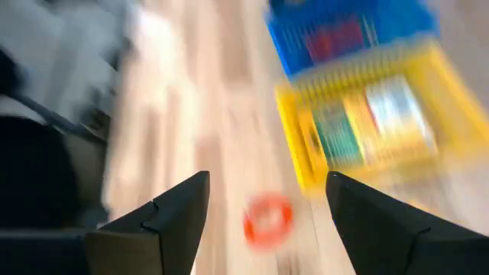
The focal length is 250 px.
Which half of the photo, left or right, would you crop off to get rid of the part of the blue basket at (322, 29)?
Right
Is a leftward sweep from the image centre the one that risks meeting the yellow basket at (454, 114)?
No
